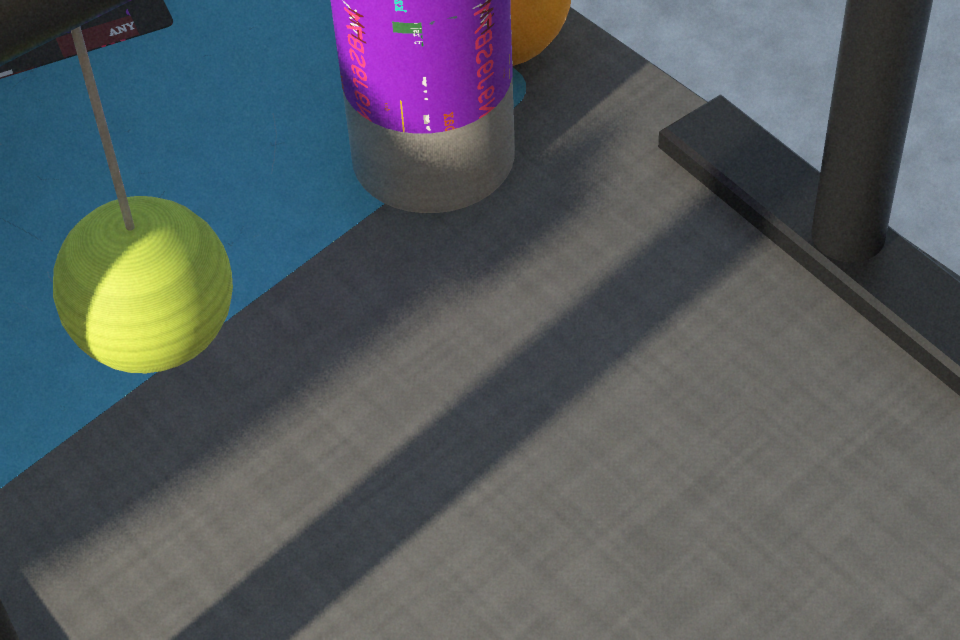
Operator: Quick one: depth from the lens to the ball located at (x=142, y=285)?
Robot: 39.3cm
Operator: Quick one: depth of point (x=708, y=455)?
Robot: 58.3cm
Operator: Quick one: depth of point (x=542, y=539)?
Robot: 56.5cm
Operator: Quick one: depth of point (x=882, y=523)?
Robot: 56.4cm
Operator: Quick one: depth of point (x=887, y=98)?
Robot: 55.7cm
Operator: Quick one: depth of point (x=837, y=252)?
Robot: 61.4cm
